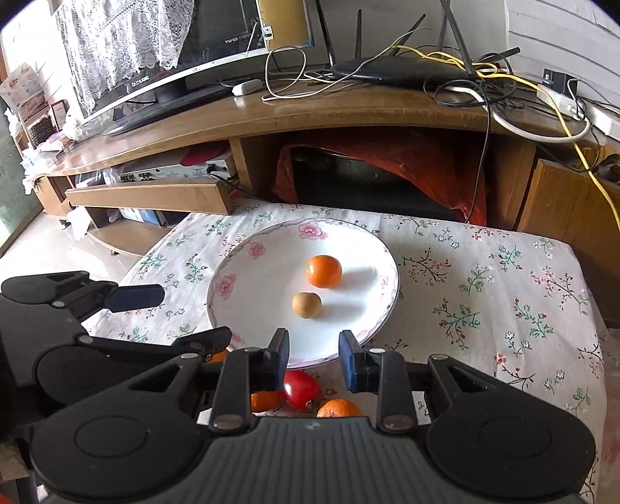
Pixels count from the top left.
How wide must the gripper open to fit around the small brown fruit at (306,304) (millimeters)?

It measures about 27 mm.

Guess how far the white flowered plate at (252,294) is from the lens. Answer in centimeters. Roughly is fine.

I'd estimate 29 cm.

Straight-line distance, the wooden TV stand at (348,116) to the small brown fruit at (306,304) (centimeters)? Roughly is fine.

Roughly 22 cm.

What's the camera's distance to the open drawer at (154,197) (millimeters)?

460 mm from the camera.

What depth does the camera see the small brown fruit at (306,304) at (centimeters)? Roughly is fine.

Close to 26 cm.

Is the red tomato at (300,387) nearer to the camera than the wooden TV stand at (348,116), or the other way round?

The red tomato is the nearer one.

